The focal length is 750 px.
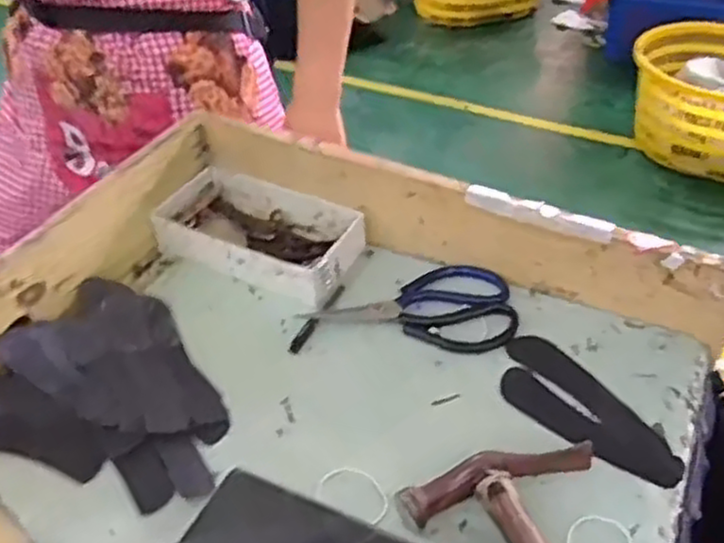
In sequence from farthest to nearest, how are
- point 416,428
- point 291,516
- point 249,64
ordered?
point 249,64 → point 416,428 → point 291,516

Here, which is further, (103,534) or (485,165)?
(485,165)

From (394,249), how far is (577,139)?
1.70 m

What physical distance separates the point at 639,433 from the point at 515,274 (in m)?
0.19

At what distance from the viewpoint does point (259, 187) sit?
779 millimetres

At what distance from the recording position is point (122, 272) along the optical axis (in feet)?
2.35

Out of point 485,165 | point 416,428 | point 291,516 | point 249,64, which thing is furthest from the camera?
point 485,165

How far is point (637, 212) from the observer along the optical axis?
2.06 m

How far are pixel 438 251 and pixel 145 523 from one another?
0.35 metres

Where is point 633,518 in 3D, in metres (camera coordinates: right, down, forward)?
(0.190, 0.172, 0.513)

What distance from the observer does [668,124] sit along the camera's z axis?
2.08m

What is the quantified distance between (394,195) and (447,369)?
0.17 metres

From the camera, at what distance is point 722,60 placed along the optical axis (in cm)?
209.1

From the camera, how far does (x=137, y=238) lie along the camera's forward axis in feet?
2.37

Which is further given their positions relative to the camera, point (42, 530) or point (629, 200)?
point (629, 200)

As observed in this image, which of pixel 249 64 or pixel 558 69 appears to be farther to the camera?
pixel 558 69

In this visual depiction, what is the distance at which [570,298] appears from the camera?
0.68m

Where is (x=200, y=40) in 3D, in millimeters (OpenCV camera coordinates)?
(-171, -246, 803)

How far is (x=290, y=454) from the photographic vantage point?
22.57 inches

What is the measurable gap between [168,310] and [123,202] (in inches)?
4.20

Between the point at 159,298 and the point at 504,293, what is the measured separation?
319 mm

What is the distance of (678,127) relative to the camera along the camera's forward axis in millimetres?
2082

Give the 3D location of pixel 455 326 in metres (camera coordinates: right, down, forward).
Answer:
(0.084, 0.049, 0.662)
